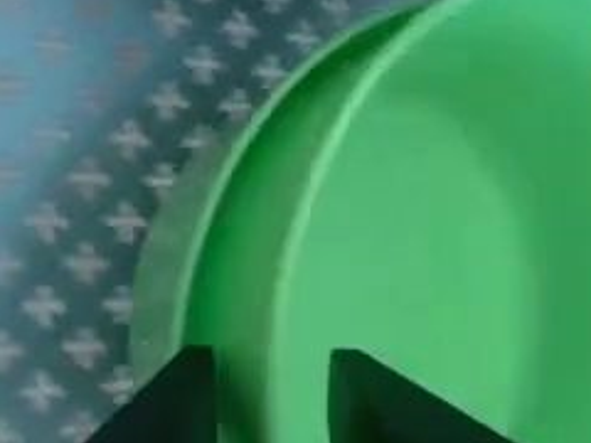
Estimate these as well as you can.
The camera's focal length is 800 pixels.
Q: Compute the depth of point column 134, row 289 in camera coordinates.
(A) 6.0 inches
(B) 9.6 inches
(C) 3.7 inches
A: A
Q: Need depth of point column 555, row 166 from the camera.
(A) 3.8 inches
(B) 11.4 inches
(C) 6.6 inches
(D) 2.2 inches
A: C
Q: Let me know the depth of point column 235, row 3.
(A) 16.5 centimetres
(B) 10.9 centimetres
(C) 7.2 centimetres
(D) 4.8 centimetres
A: A
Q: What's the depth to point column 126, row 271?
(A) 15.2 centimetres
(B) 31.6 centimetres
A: A
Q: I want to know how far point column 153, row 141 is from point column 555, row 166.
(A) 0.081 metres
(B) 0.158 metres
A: A
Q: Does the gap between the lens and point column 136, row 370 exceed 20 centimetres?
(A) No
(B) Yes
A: A
